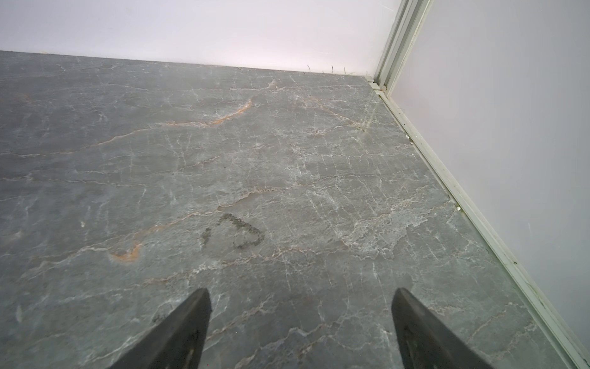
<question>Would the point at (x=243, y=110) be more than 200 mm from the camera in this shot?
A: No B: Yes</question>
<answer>B</answer>
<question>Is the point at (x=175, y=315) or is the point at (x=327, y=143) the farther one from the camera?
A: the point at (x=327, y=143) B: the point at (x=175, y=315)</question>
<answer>A</answer>
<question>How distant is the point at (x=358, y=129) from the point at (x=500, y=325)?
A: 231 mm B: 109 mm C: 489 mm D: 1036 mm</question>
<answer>A</answer>
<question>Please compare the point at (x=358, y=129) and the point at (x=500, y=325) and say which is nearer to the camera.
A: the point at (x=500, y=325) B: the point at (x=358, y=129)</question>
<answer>A</answer>
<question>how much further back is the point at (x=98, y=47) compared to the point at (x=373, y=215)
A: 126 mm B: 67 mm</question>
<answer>A</answer>
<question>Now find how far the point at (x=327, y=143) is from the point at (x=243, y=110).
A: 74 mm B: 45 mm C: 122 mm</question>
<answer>C</answer>
